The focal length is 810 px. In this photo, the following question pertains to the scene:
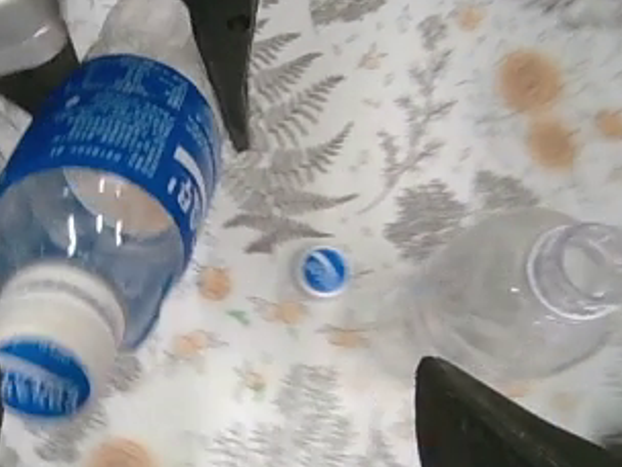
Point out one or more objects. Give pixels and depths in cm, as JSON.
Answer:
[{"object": "open unlabelled bottle", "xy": [541, 277], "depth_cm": 26.0}]

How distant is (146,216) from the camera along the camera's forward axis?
0.651 feet

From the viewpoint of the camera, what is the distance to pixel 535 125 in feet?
1.61

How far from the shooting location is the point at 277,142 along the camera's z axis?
46.9 centimetres

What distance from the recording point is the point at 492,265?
28.7 centimetres

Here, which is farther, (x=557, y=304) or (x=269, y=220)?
(x=269, y=220)

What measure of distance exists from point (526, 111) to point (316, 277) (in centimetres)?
16.4

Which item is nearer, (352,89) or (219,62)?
(219,62)

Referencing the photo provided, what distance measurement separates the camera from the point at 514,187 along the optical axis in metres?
0.48

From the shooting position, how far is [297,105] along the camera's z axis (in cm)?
47.6

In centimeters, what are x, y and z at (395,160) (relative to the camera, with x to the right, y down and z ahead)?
(4.7, -4.1, 47.5)

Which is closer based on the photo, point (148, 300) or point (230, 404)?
point (148, 300)

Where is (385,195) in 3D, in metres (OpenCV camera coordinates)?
(0.041, -0.021, 0.469)

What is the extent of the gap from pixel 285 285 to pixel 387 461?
0.11 m

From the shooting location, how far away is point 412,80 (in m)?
0.49

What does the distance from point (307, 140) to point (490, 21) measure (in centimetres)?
13.4

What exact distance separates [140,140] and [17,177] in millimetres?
33

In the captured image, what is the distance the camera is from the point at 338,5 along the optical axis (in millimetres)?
494
